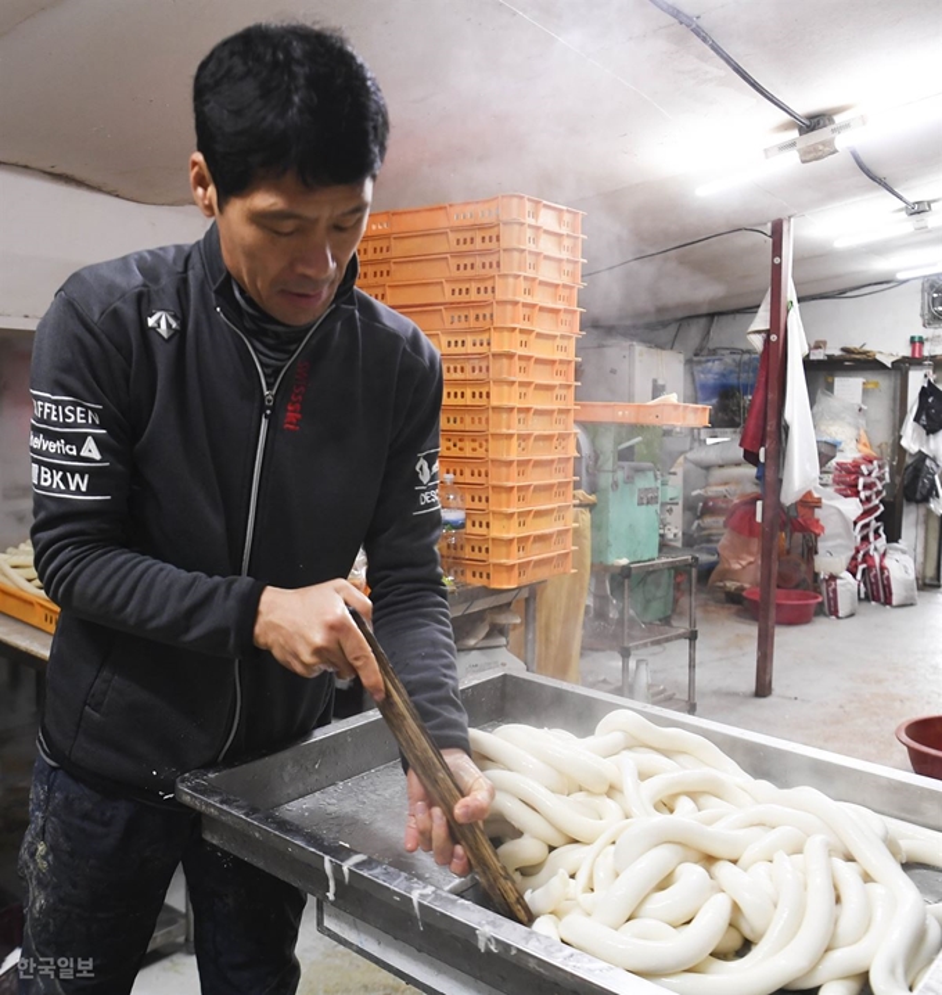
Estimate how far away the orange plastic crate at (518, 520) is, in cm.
306.2
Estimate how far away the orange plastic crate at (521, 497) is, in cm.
304.7
